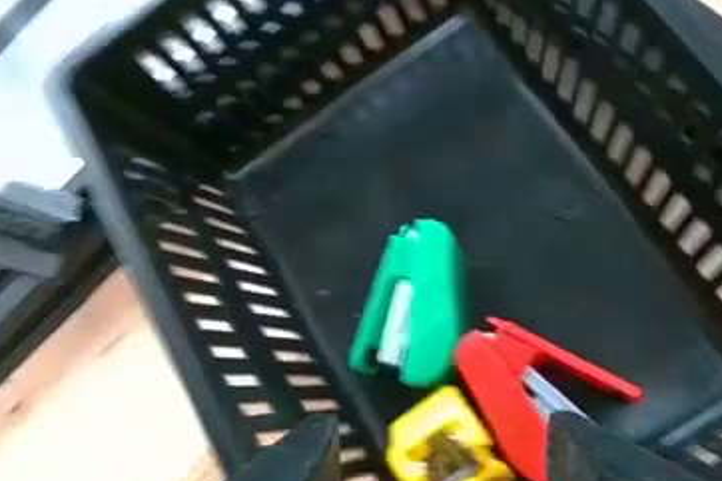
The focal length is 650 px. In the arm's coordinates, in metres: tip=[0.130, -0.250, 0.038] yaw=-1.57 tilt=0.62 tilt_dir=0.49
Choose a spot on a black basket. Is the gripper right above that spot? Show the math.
Black basket: at (579, 186)
Where the gripper would land: (484, 439)
Error right in the image ≈ 0.022 m
Error up in the image ≈ 0.062 m
Image right, in the arm's axes = (cos(yaw), sin(yaw)) = (cos(-1.57), sin(-1.57)) = (0.001, -1.000)
Image up, in the arm's axes = (-sin(yaw), cos(yaw)) = (1.000, 0.001)
Move = error right · image right + error up · image up = 0.022 · (0.001, -1.000) + 0.062 · (1.000, 0.001) = (0.062, -0.022) m
Goal = tip + move = (0.130, -0.250) + (0.062, -0.022) = (0.192, -0.272) m
Distance to move = √(0.062² + (-0.022)²) = 0.066 m
Lined up (within 0.02 m)? 0.066 ≥ 0.02, so no
